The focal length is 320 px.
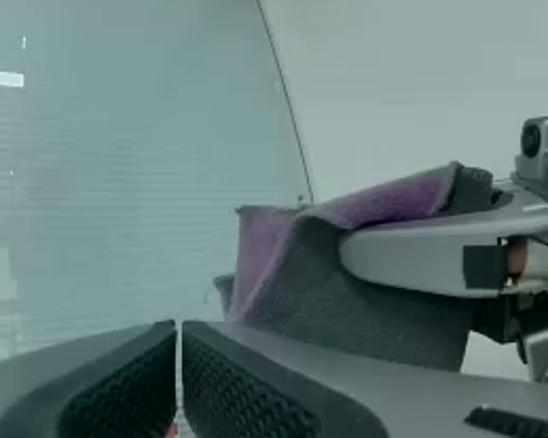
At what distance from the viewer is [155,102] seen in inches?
32.66

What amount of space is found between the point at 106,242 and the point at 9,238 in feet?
0.731

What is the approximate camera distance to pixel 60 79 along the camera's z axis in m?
0.647

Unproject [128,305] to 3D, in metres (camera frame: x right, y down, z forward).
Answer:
(-0.329, 0.213, 0.686)

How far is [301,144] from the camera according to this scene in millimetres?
1219

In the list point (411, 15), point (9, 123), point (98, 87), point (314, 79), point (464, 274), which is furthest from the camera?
point (314, 79)

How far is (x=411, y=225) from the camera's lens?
163mm

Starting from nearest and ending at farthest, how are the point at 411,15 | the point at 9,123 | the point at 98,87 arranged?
the point at 9,123 → the point at 98,87 → the point at 411,15

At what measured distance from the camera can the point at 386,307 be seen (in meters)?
0.178

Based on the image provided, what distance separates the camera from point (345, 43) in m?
1.276

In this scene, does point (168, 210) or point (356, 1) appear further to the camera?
point (356, 1)

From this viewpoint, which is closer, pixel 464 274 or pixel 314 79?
pixel 464 274

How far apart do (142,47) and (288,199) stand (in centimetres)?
69.6

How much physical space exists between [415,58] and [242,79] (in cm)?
64.0

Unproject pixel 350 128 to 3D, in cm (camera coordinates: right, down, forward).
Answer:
(30.8, -34.9, 125.3)

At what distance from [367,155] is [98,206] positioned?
94.9 centimetres

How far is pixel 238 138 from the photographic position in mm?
1011

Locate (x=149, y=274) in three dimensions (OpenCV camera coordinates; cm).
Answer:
(-29.6, 14.1, 73.4)

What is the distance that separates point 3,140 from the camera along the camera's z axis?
53.7cm

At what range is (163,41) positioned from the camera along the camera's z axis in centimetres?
89.2

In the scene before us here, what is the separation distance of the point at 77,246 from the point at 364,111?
1.100m

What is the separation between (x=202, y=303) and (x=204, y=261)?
0.112 metres

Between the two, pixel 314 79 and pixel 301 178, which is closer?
pixel 301 178
